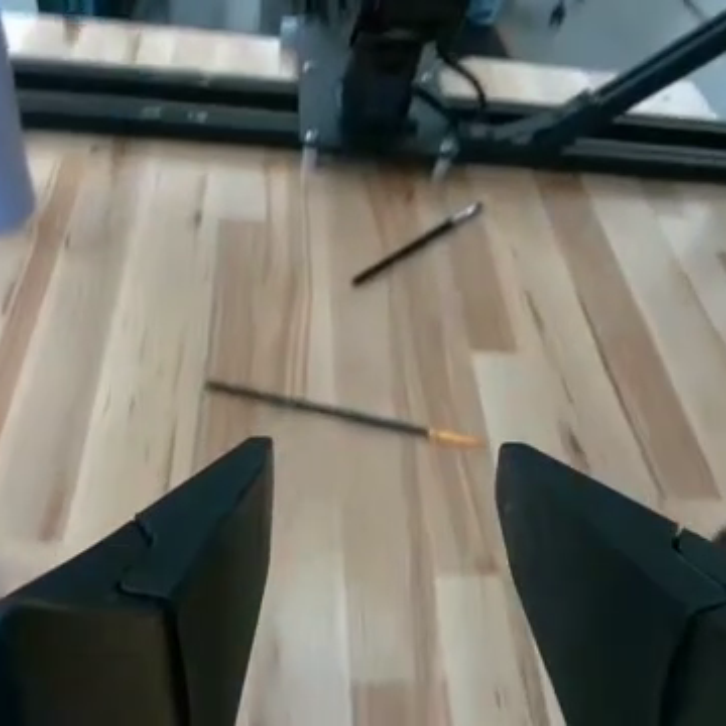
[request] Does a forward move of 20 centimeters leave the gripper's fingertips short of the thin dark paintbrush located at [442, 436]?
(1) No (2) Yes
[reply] (2)
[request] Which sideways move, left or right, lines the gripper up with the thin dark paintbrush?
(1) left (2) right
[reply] (2)
